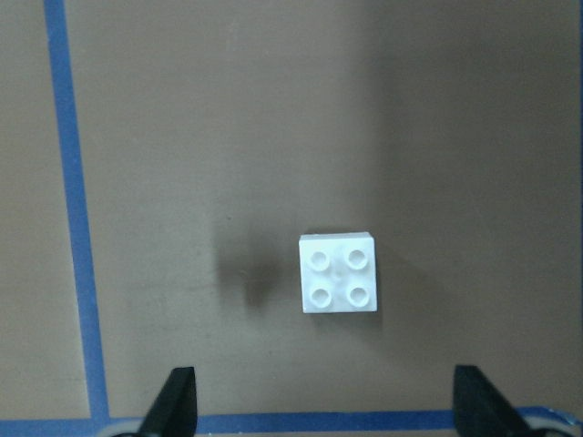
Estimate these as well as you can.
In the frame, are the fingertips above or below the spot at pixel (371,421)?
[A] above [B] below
A
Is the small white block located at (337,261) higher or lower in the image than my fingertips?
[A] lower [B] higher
B
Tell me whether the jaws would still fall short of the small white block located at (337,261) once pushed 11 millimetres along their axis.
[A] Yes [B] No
A
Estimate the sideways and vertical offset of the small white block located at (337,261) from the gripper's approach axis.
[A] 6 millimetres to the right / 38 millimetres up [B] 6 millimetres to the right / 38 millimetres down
A
